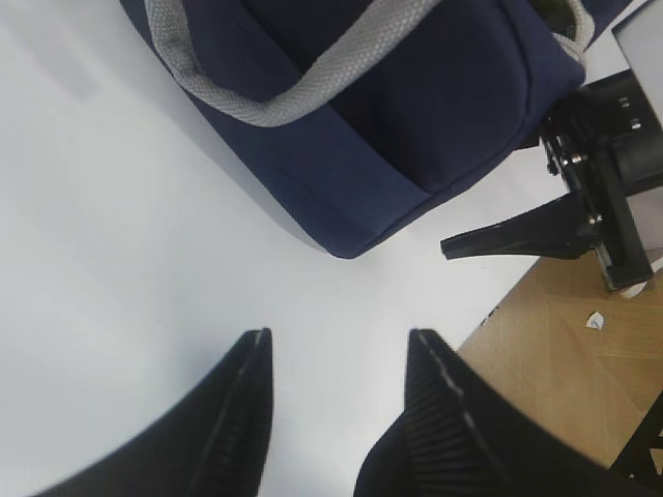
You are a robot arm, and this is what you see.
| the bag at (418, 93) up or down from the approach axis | up |
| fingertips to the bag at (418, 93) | 5.2 inches |
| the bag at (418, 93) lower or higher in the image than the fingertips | higher |
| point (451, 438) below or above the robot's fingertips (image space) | below |
